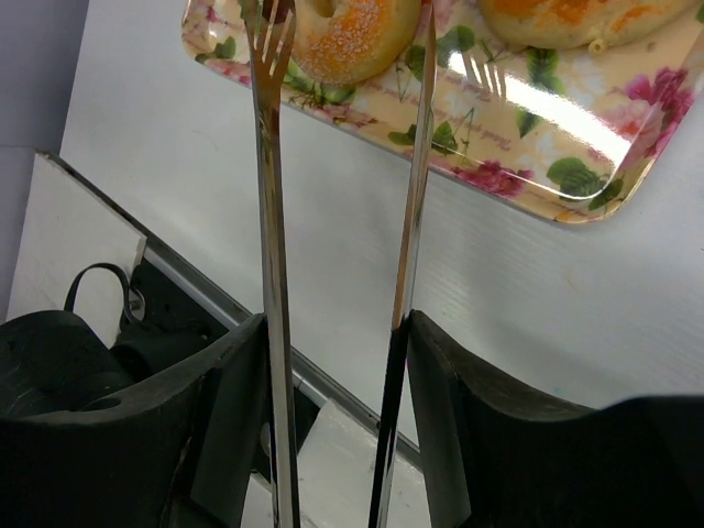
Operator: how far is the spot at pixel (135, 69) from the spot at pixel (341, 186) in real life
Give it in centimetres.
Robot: Approx. 21.8 centimetres.
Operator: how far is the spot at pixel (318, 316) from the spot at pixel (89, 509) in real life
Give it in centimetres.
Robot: Approx. 22.4 centimetres.
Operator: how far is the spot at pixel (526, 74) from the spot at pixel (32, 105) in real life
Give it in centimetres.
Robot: Approx. 43.0 centimetres.
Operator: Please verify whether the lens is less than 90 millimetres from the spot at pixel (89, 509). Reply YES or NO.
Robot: YES.
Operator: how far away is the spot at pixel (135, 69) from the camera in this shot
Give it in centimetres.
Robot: Approx. 34.4 centimetres.
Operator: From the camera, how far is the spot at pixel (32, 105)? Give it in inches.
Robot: Approx. 15.7 inches.
